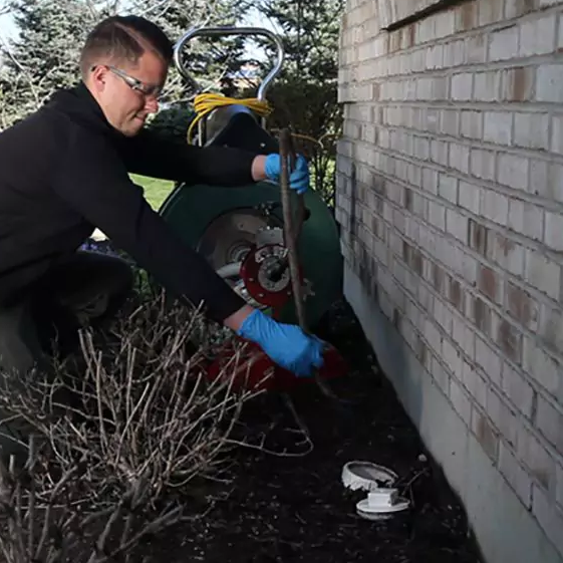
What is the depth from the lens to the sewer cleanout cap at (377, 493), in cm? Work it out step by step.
Edge pixels: (359, 460), (388, 518)
Actual span across the view ≈ 23.0 cm
Span in the image = √((388 − 359)² + (518 − 460)²) = 65 px
Focal length ≈ 940 px
Distance from the camera = focal length × actual span / span in the image = 940 × 23.0 / 65 = 332.6 cm
